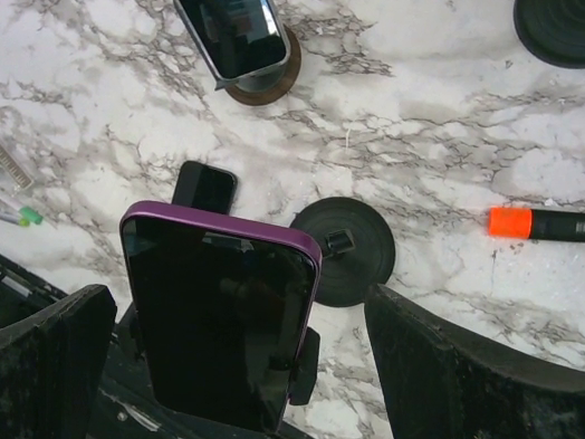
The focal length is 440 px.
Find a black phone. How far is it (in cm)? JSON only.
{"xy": [203, 187], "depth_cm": 49.3}
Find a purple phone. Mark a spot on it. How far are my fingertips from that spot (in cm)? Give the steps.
Where the fingertips would meet: at (236, 295), depth: about 14.9 cm
Purple phone: at (223, 285), depth: about 15.7 cm
Ahead = object depth - fingertip depth = 15.7 - 14.9 = 0.8 cm
Right of the fingertips: about -0.5 cm
Down from the fingertips: about -0.2 cm
Straight-line distance = sqrt(ahead^2 + right^2 + down^2) = sqrt(0.8^2 + (-0.5)^2 + (-0.2)^2) = 1.0 cm
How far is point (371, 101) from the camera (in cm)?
44.4
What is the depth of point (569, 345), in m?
0.388
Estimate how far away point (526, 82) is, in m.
0.399
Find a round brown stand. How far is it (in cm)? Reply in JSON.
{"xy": [264, 89], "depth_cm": 47.1}
